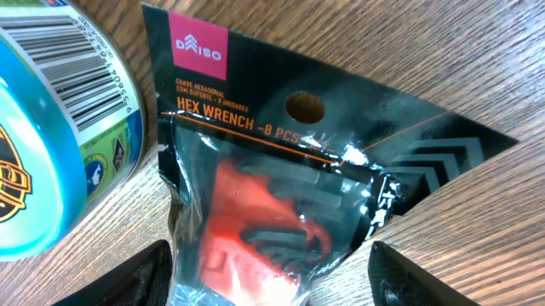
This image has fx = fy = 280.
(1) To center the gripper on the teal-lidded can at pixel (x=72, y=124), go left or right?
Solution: left
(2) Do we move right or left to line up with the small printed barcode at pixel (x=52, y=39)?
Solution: left
